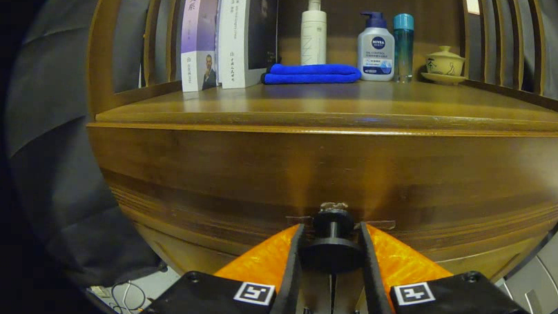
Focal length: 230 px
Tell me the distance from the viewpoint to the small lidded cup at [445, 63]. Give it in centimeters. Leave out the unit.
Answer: 27.1
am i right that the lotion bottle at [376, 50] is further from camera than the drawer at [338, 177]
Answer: yes
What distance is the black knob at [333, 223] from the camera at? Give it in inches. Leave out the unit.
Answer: 5.3
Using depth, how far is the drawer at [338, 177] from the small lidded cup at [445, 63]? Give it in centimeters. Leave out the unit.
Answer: 33.4
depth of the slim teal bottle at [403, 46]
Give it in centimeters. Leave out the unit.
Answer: 28.2
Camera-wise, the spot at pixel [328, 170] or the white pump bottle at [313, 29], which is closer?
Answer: spot at pixel [328, 170]
